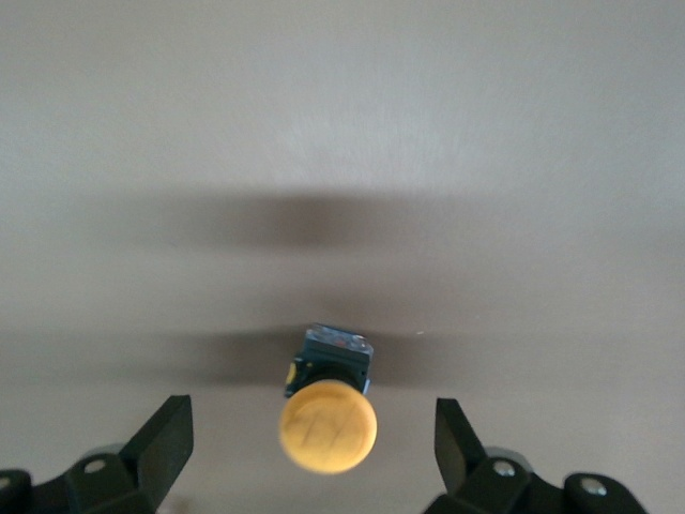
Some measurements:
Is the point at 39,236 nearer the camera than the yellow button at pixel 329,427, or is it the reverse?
the yellow button at pixel 329,427
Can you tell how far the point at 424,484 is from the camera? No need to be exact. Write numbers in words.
twenty-five centimetres
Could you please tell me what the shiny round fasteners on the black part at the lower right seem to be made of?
They seem to be made of metal.
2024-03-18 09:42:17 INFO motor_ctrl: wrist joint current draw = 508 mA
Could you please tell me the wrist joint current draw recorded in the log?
The recorded wrist joint current draw is 508 mA.
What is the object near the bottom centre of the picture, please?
A yellow push button
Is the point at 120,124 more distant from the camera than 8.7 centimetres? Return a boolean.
true
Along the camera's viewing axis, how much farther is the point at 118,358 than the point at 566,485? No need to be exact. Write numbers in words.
fourteen centimetres
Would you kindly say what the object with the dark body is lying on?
It is lying on a plain, pale grey surface.
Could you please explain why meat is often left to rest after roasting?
Resting lets the juices settle back through the meat, so less is lost when it is carved.
